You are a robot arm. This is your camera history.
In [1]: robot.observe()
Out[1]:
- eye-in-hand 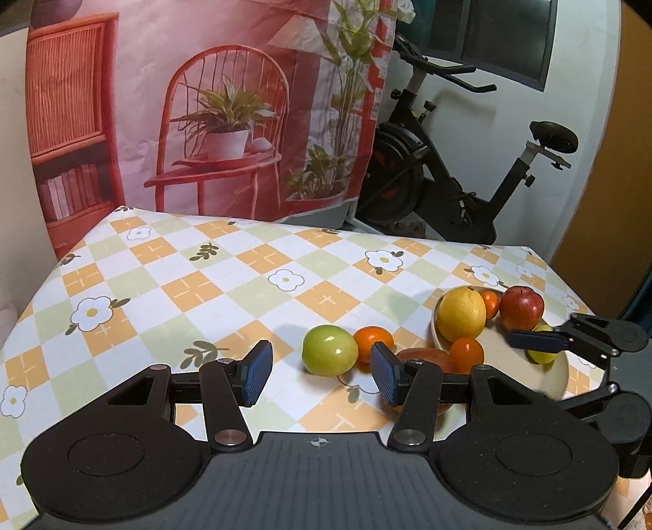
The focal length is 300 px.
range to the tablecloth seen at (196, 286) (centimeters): 33
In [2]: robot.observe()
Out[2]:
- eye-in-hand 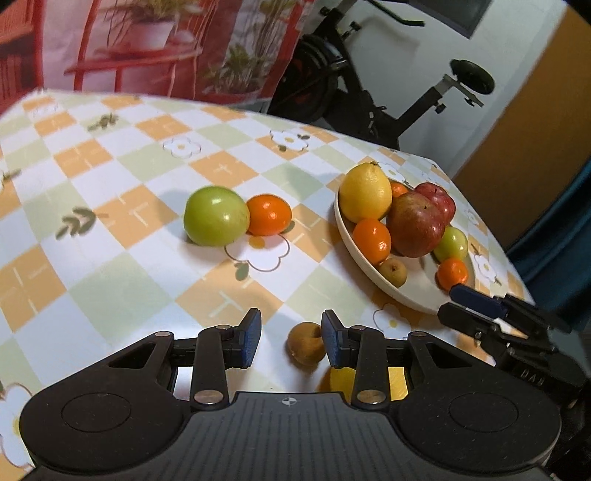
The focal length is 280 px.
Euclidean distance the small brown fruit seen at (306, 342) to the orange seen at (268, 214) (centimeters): 10
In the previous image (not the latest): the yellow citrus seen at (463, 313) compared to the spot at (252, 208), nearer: yellow citrus seen at (463, 313)
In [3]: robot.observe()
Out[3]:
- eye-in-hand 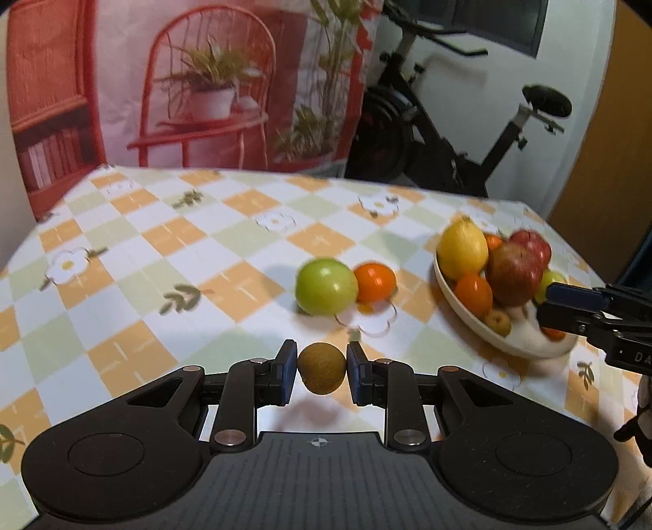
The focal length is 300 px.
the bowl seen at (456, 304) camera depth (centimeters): 24
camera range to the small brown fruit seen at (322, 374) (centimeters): 14
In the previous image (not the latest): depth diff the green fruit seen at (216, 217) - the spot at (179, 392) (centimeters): 5
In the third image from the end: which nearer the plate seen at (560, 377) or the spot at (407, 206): plate seen at (560, 377)
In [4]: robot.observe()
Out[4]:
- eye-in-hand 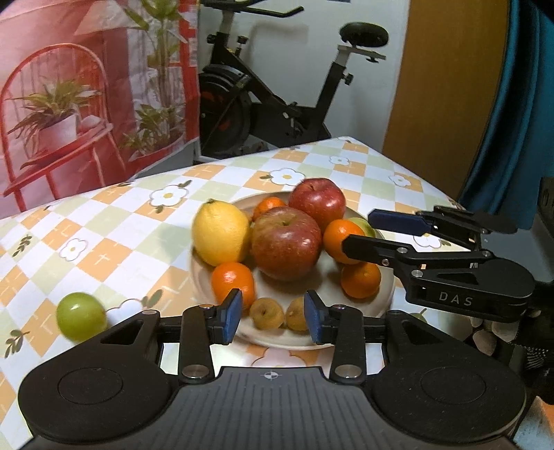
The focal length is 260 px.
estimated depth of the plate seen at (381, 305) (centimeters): 20
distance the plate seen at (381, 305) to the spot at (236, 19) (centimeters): 158
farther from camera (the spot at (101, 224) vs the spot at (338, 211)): spot at (101, 224)
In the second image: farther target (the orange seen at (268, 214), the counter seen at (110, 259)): orange
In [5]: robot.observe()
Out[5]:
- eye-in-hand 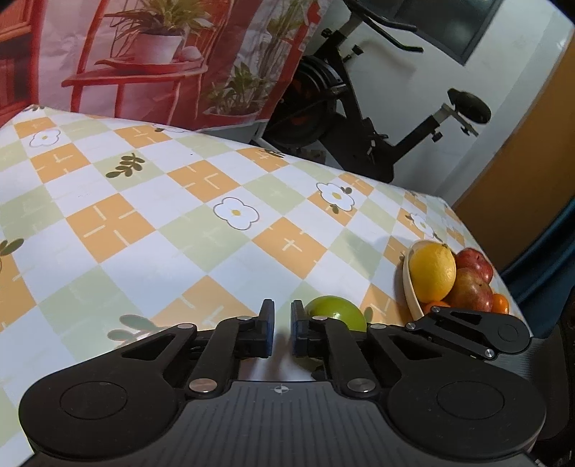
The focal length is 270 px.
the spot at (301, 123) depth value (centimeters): 122
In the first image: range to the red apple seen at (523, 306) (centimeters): 30
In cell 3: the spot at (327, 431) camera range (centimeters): 17
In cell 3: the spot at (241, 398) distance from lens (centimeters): 8
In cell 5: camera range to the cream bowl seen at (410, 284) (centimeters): 23
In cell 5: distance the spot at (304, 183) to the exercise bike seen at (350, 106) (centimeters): 96
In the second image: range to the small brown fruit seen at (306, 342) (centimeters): 16
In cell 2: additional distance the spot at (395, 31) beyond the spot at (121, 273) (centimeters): 83
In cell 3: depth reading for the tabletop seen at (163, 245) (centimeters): 28
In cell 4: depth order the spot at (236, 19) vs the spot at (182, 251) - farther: spot at (236, 19)
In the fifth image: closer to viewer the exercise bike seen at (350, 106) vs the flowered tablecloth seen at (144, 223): flowered tablecloth
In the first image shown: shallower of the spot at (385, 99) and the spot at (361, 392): spot at (361, 392)
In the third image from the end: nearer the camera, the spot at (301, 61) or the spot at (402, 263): spot at (402, 263)
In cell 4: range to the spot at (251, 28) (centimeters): 110
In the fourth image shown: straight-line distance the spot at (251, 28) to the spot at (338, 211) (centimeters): 141
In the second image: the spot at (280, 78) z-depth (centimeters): 110
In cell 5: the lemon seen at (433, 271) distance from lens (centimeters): 22
